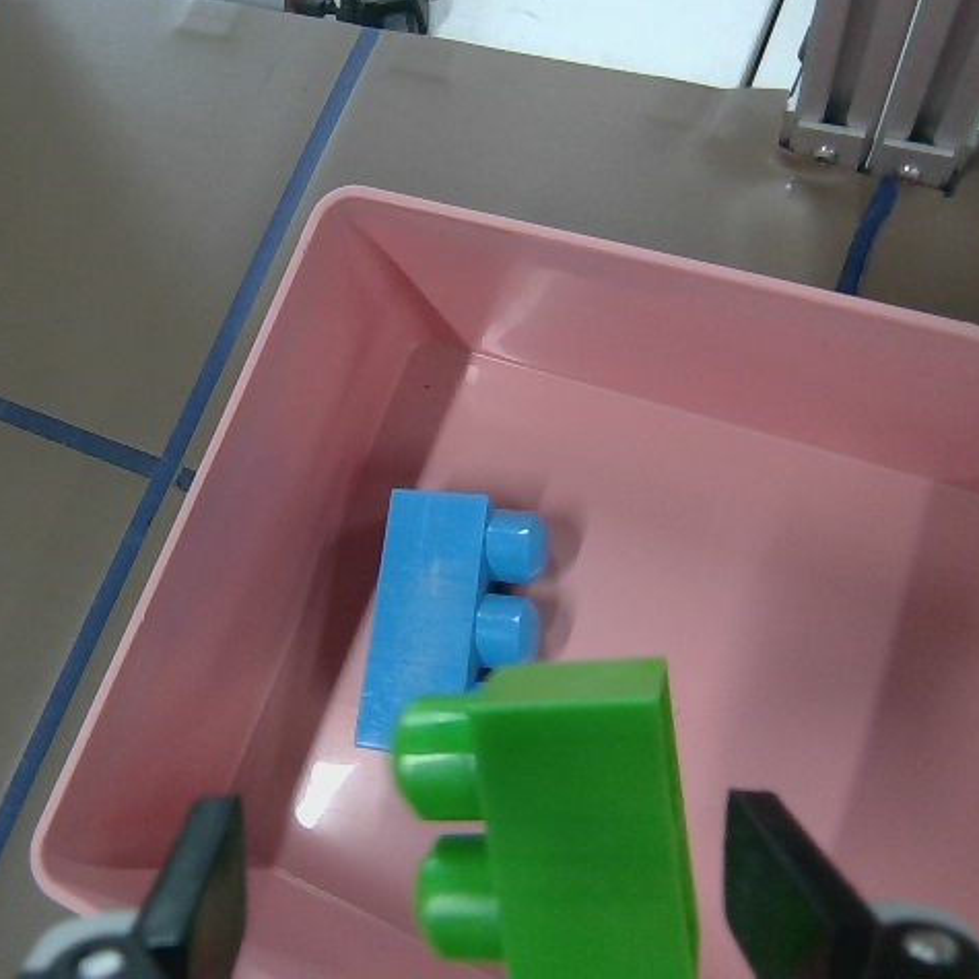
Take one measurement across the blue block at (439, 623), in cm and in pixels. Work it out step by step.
Real span: about 6.0 cm
Edge pixels: (375, 614), (536, 638)
Span in pixels = sqrt((536 - 375)^2 + (638 - 614)^2) = 163 px
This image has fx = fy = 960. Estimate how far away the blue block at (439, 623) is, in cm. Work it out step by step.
Depth = focal length * real span / span in pixels = 960 * 6.0 / 163 = 35.3 cm
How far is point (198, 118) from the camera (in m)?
0.475
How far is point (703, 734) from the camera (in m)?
0.341
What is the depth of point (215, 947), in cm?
12.8
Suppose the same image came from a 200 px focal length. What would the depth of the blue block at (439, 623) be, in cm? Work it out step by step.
Depth = focal length * real span / span in pixels = 200 * 6.0 / 163 = 7.4 cm
